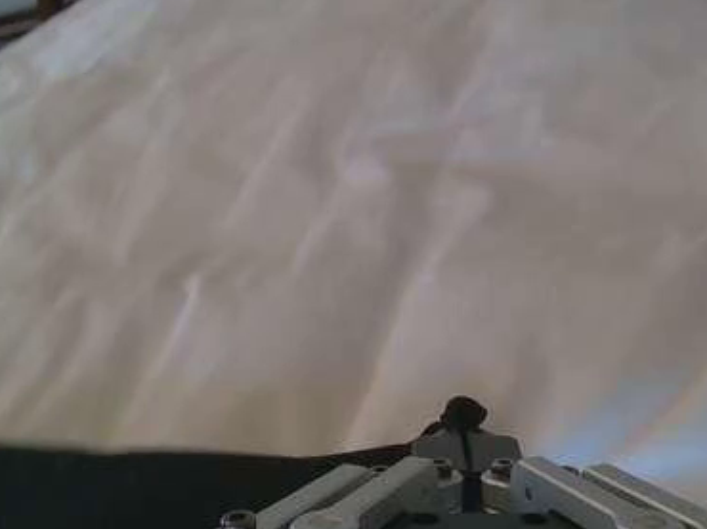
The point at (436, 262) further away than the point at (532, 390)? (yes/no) Yes
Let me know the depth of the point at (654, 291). 254 mm
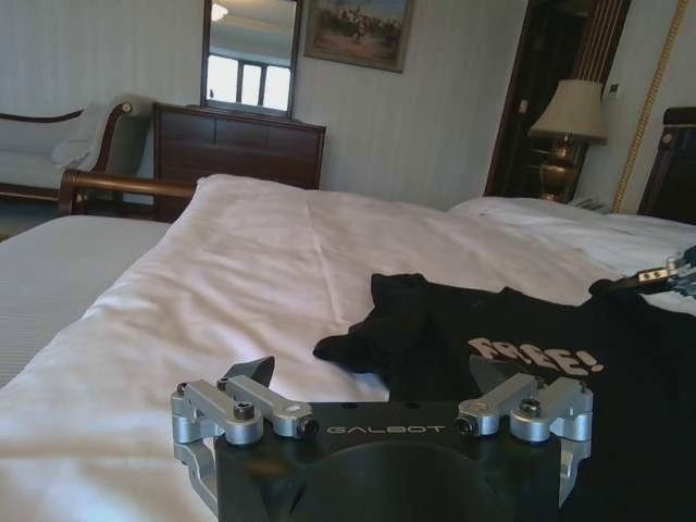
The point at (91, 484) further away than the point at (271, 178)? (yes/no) No
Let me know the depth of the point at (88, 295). 904 mm
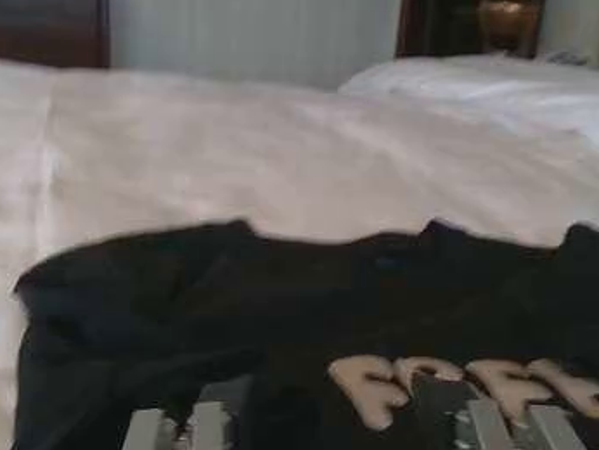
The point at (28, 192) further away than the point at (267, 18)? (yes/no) No
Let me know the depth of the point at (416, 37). 3661 mm
